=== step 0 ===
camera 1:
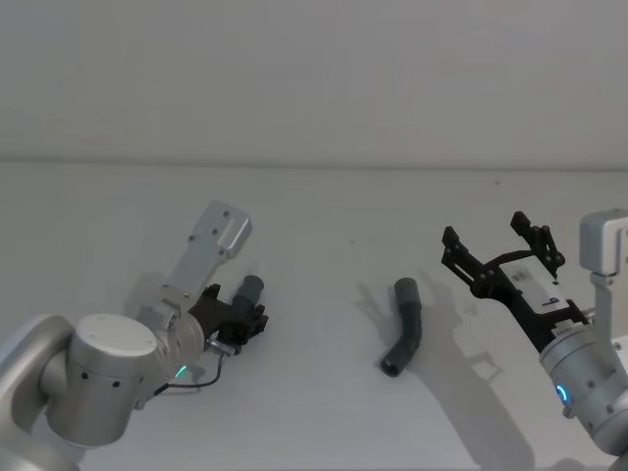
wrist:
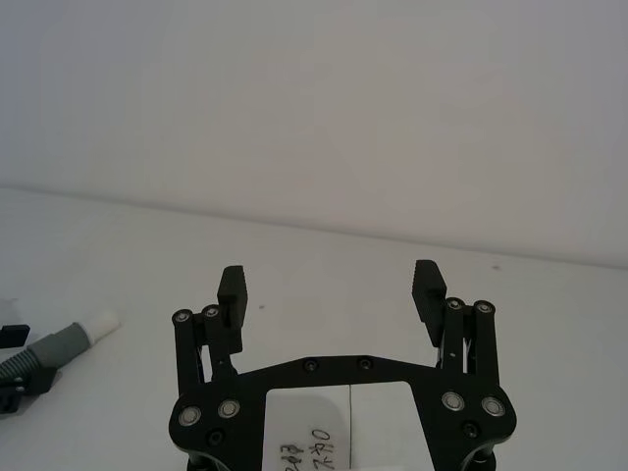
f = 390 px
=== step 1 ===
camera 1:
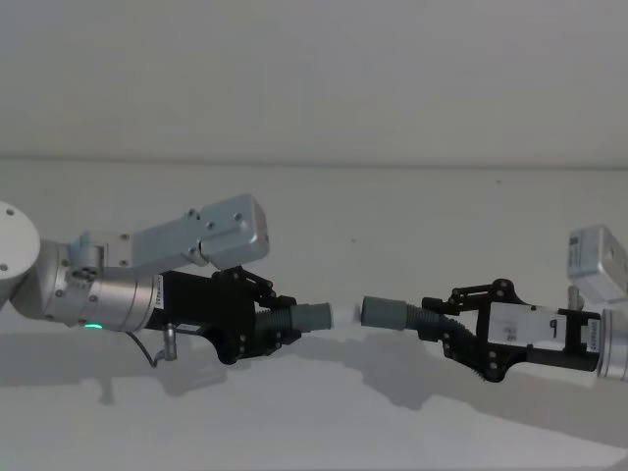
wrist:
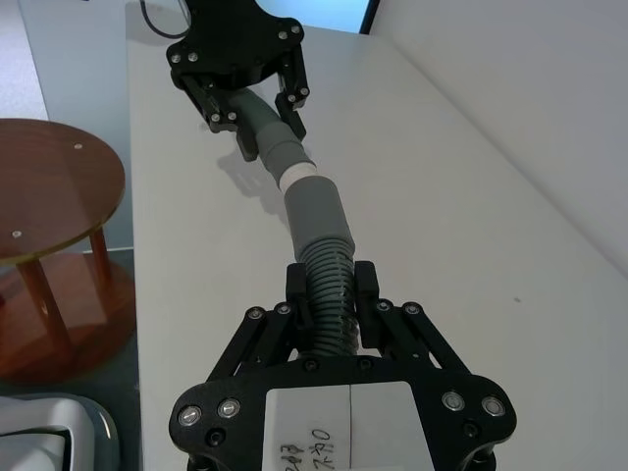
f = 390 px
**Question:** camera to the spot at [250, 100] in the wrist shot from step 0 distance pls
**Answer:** About 437 mm

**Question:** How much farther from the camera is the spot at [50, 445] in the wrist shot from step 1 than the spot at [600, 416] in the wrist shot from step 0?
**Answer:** 331 mm

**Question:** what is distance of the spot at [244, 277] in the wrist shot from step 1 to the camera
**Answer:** About 312 mm

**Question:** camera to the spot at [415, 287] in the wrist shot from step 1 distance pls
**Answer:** About 326 mm

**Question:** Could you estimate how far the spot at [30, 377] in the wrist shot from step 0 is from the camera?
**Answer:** About 271 mm

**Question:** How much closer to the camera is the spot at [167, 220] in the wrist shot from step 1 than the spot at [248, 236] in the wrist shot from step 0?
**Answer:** 126 mm

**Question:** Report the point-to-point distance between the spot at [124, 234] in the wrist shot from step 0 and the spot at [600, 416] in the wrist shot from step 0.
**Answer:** About 493 mm

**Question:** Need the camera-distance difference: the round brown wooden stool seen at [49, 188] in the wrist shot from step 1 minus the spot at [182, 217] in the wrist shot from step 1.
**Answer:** About 332 mm

